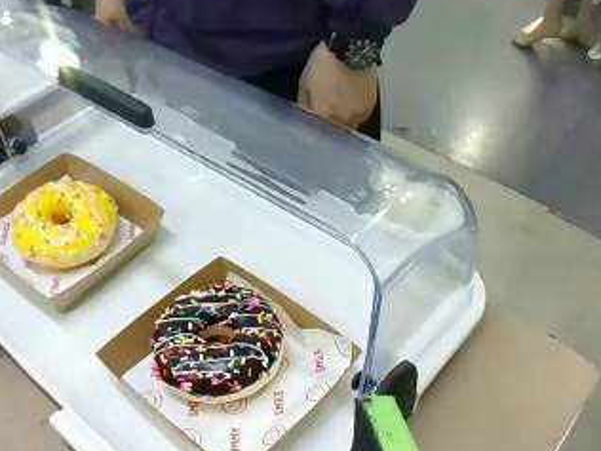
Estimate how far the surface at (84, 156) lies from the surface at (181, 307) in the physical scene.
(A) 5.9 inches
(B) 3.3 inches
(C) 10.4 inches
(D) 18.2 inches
C
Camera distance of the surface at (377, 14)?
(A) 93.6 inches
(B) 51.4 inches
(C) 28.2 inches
C
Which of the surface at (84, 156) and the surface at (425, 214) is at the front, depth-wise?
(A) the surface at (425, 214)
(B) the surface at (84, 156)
A
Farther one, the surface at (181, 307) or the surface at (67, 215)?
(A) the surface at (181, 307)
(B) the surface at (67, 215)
B
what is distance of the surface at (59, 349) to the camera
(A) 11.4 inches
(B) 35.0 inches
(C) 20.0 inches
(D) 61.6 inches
C
